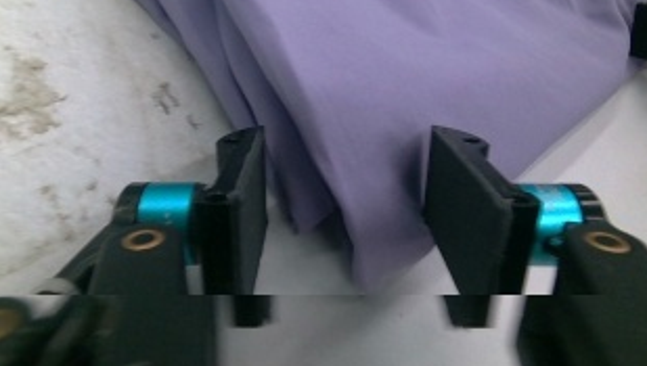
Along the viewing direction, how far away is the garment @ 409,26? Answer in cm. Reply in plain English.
The range from the camera to the garment @ 409,26 is 13.0 cm.
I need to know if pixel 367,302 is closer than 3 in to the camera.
Nope.
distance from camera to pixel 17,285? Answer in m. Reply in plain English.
The camera is separated from pixel 17,285 by 0.088 m.
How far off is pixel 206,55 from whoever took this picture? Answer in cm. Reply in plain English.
Pixel 206,55 appears at a camera distance of 11.8 cm.
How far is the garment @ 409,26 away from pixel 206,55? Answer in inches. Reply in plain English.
The real-world distance between the garment @ 409,26 and pixel 206,55 is approximately 2.3 in.
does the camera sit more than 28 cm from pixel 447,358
Nope.
